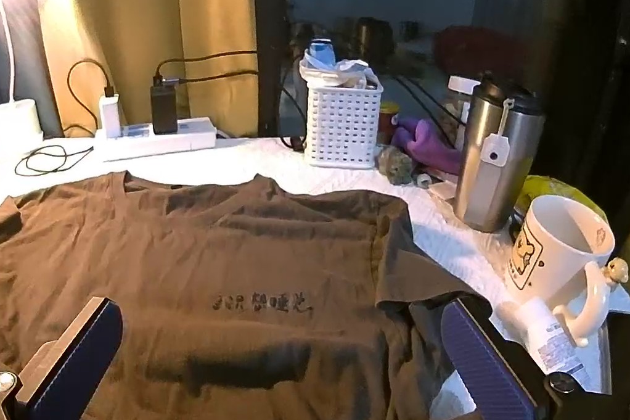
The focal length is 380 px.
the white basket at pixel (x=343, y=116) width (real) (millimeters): 95
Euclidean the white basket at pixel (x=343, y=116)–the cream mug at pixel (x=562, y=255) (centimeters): 31.9
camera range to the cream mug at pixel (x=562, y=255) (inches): 9.9
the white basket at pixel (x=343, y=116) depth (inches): 19.1
